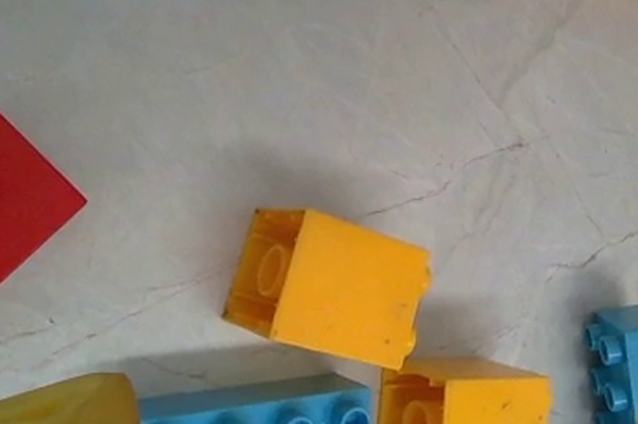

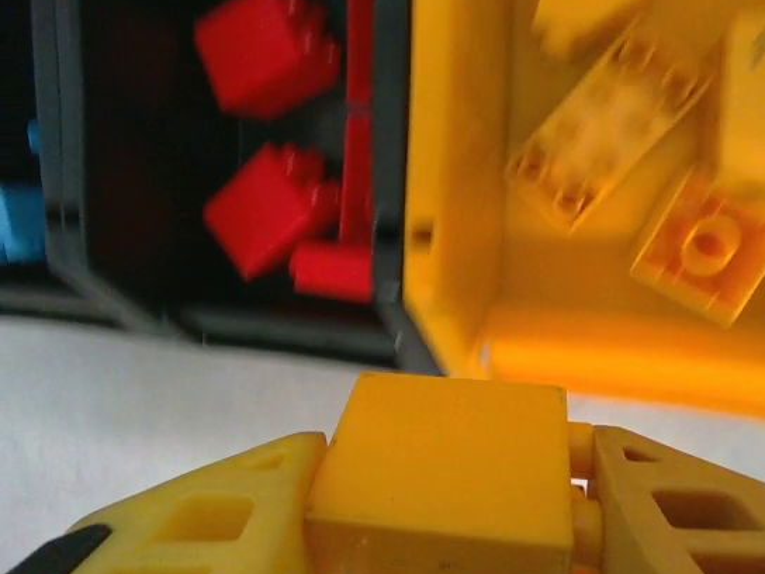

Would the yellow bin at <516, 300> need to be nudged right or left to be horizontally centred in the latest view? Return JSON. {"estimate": "left"}
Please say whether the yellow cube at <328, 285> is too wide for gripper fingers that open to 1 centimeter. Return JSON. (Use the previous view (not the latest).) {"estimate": true}
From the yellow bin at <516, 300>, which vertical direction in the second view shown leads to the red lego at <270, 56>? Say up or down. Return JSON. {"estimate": "up"}
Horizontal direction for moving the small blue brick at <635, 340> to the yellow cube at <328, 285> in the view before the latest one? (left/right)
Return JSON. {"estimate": "left"}
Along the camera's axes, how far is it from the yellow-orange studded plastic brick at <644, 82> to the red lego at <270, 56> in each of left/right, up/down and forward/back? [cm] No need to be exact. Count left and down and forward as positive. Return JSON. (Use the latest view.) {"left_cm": 13, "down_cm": -2, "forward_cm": 2}
